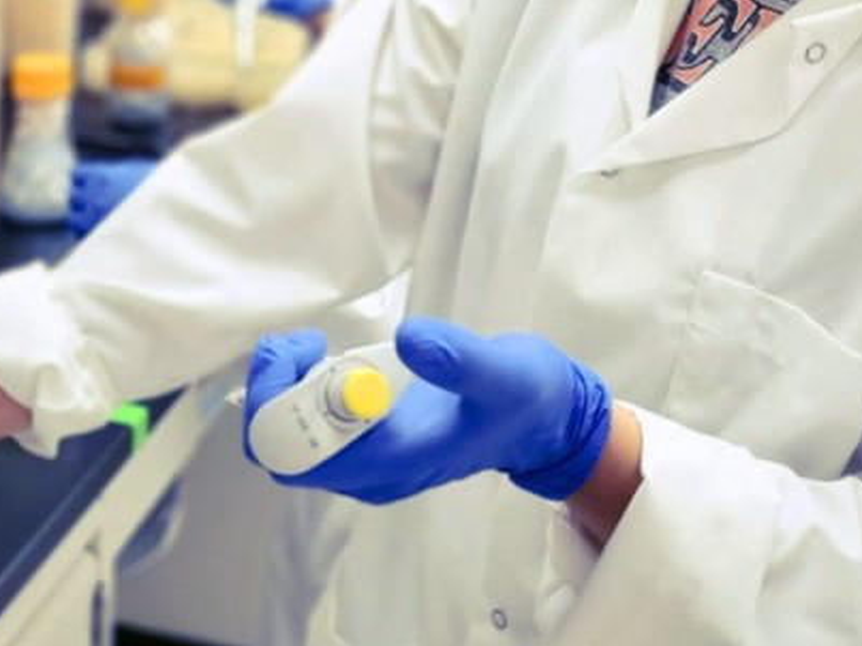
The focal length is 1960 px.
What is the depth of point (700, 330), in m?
1.05
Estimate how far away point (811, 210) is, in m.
1.03
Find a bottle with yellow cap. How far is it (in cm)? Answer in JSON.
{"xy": [39, 140], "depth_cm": 153.6}
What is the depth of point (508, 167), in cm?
115.1
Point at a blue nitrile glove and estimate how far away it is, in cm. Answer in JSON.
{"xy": [454, 413], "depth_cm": 98.7}
